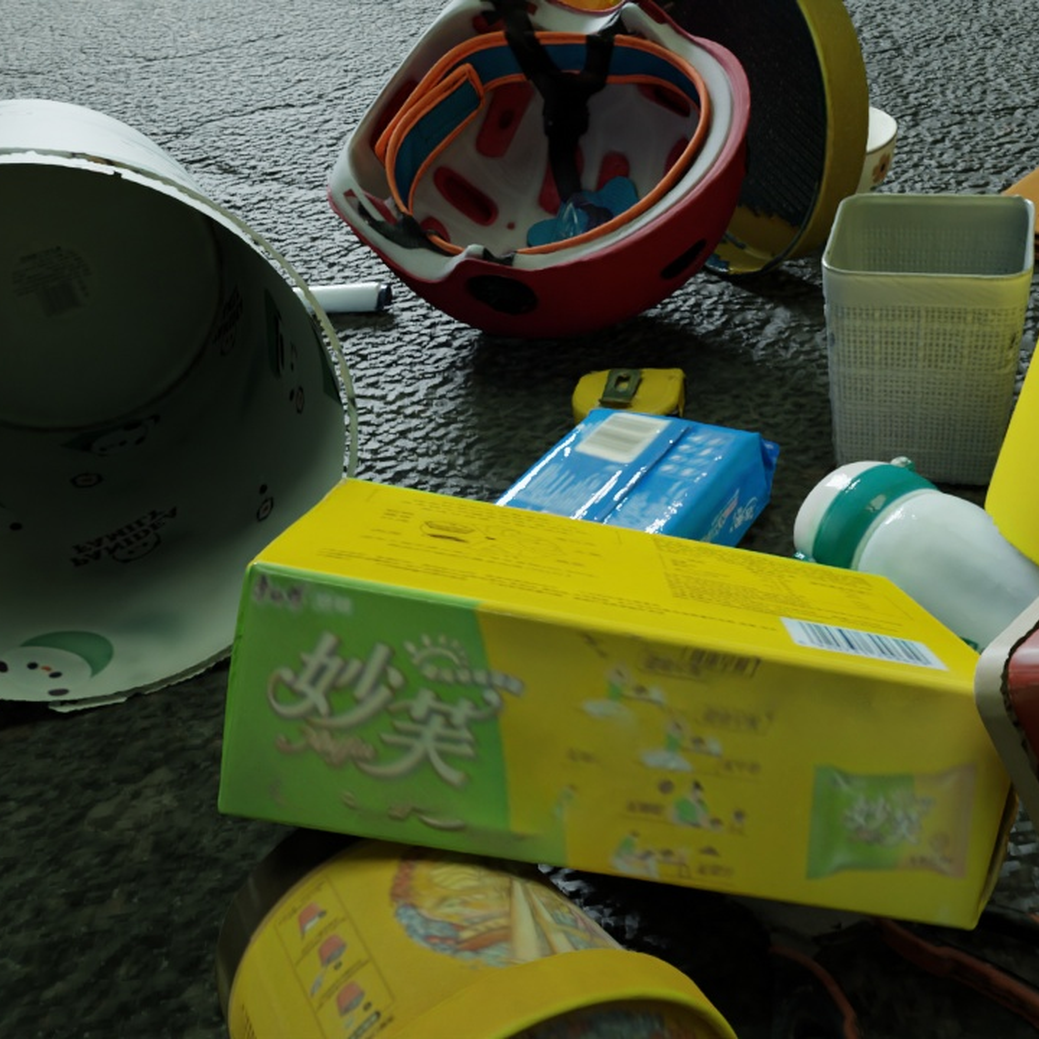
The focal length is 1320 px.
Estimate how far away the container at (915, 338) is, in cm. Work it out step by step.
Edge pixels: (933, 195), (933, 482)
Physical span: about 13.6 cm
Apparent span = 482 - 195 = 287 px
Depth = focal length * physical span / apparent span = 1320 * 13.6 / 287 = 62.6 cm
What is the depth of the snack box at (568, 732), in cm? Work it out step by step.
Edge pixels: (230, 657), (1011, 788)
Physical span: about 24.7 cm
Apparent span = sqrt((1011 - 230)^2 + (788 - 657)^2) = 792 px
Depth = focal length * physical span / apparent span = 1320 * 24.7 / 792 = 41.2 cm
